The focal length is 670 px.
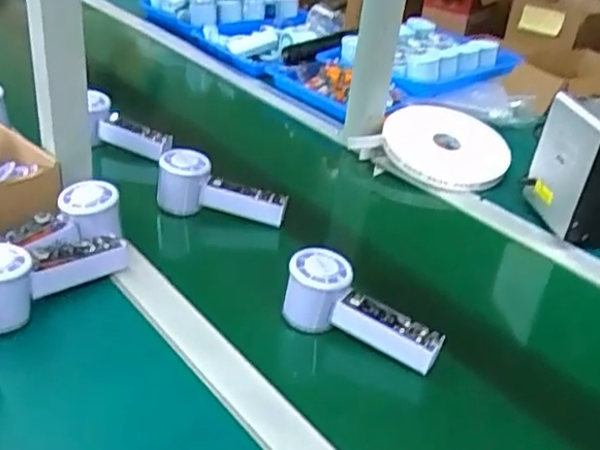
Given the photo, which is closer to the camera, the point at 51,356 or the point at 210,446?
the point at 210,446

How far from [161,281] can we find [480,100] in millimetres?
754

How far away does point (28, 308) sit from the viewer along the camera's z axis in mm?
569

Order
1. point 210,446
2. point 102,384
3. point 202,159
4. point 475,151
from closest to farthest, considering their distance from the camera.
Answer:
point 210,446 < point 102,384 < point 202,159 < point 475,151

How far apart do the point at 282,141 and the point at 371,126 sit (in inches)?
10.73

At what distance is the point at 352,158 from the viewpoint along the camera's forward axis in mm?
989

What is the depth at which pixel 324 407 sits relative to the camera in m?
0.636

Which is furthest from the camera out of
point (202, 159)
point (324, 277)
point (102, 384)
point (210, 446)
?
point (202, 159)

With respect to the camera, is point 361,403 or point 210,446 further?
point 361,403

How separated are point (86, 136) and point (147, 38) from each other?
0.807 meters

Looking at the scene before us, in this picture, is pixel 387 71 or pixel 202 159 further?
pixel 387 71

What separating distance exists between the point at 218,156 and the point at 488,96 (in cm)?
49.4

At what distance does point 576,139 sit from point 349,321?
0.382m

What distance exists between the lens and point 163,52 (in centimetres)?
158.3

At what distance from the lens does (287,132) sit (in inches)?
45.97

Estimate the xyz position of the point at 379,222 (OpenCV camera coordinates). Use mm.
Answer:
(119, -3, 1000)

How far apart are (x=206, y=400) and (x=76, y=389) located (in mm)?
110

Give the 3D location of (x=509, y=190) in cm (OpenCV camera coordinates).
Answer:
(28.7, -4.7, 91.8)

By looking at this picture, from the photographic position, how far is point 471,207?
88.6 cm

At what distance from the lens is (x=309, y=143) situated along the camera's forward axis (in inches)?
43.31

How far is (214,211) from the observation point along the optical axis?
781 mm

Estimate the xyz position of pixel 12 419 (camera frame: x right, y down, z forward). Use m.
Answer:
(-0.221, 0.150, 0.504)

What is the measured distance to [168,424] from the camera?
0.499 metres
